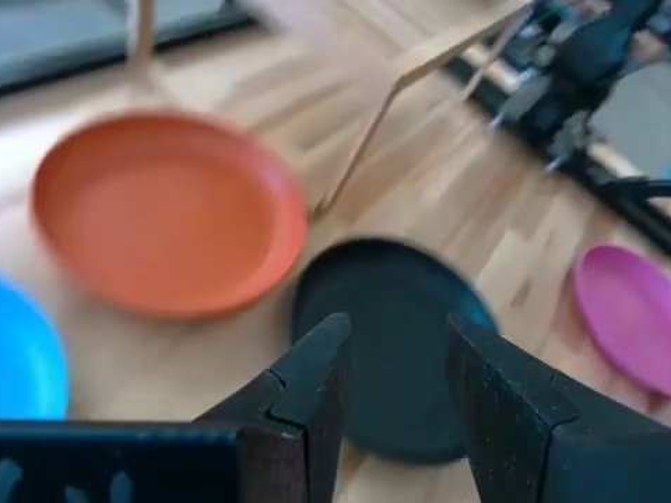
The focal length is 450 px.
The point at [154, 105] and the point at [264, 266]: which is further from the camera? Tell me briefly.
The point at [154, 105], I'd say.
Could you tell me how far apart the point at [154, 105] and the point at [330, 275] really are? [cm] Tell me briefly.
About 24.4cm, straight-line.
What distance is the point at [379, 296] from the camera at? [cm] Tell me briefly.
Its depth is about 40.4cm.
